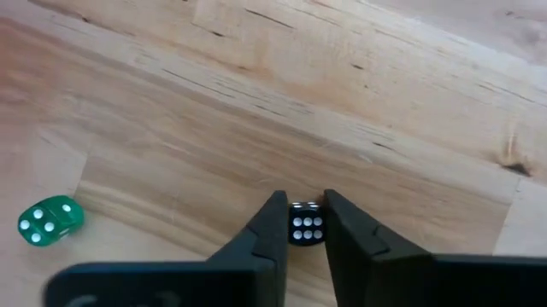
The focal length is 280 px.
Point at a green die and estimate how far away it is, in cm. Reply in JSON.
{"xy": [51, 219], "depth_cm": 9.6}
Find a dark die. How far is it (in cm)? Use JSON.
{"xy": [305, 226], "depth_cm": 9.9}
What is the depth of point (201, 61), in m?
0.10
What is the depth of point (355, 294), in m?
0.07
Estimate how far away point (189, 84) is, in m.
0.10
